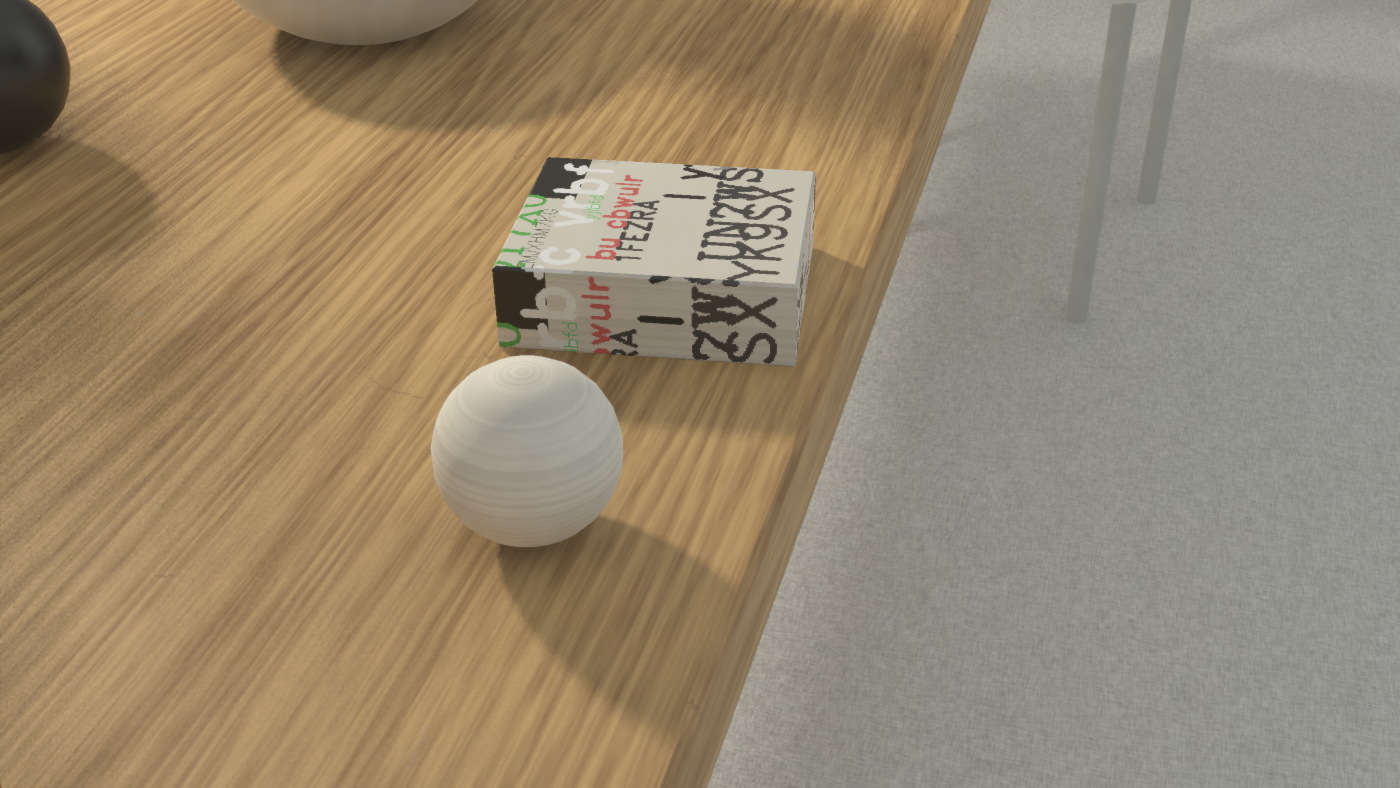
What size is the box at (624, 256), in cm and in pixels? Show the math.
Real size ≈ 8.2 cm
Endpoints: (502, 248), (808, 269)
Size in pixels = sqrt((808 - 502)^2 + (269 - 248)^2) = 307 px
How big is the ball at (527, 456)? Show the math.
Real size ≈ 4.2 cm
Endpoints: (527, 355), (527, 546)
Size in pixels = 546 - 355 = 191 px
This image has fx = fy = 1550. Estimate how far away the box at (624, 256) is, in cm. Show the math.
Distance from the camera = focal length * real size / size in pixels = 1550 * 8.2 / 307 = 41.4 cm
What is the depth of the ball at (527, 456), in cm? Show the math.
Distance from the camera = focal length * real size / size in pixels = 1550 * 4.2 / 191 = 34.1 cm
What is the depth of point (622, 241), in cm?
42.1
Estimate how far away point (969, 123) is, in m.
2.560
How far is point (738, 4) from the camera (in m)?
0.644
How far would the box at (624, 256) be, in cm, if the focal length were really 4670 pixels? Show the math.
Distance from the camera = focal length * real size / size in pixels = 4670 * 8.2 / 307 = 124.7 cm
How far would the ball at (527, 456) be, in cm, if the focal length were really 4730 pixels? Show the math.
Distance from the camera = focal length * real size / size in pixels = 4730 * 4.2 / 191 = 104.0 cm
